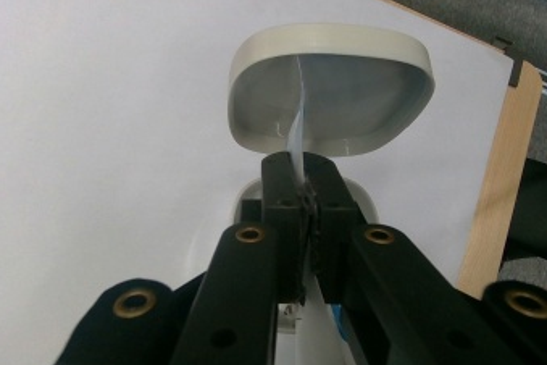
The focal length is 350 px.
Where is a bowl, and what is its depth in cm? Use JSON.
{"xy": [333, 94], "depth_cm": 13.3}
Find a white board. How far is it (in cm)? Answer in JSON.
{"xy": [75, 118], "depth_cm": 27.7}
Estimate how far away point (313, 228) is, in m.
0.09
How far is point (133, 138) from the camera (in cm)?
27.8
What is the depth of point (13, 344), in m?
0.23
